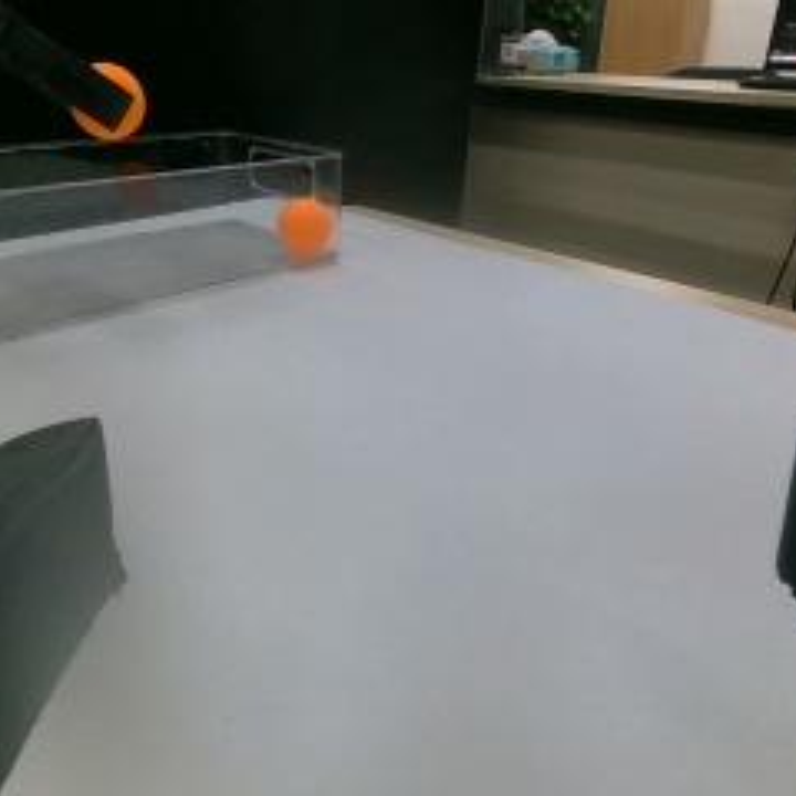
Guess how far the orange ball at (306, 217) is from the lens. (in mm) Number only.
495
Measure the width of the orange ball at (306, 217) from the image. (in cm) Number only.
4.0
